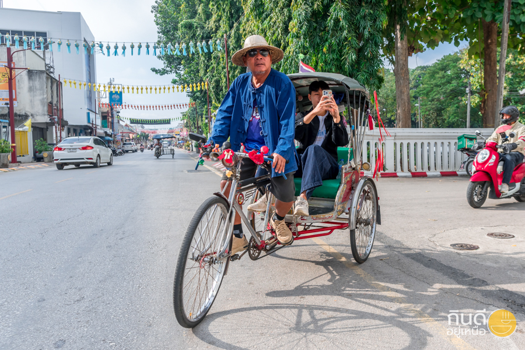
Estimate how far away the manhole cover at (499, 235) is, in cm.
494.9
